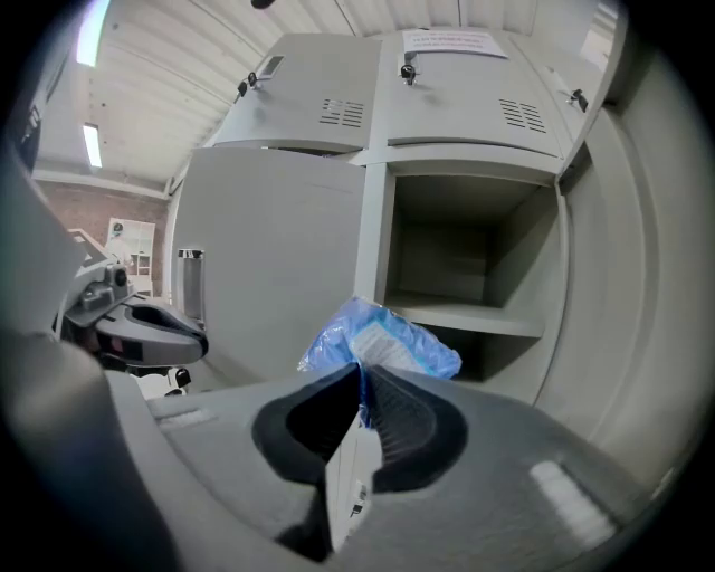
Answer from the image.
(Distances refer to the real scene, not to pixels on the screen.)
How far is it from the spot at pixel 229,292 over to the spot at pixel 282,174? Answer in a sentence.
It's about 168 mm.
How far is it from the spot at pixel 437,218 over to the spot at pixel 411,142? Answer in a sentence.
It's about 321 mm.
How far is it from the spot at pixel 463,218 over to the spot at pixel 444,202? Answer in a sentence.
It's about 132 mm.
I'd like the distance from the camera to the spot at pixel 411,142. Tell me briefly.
Roughly 195 mm from the viewpoint.
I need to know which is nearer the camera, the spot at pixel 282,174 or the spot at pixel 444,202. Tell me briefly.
The spot at pixel 282,174, by the look of it.
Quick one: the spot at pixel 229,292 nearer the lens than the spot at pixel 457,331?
yep
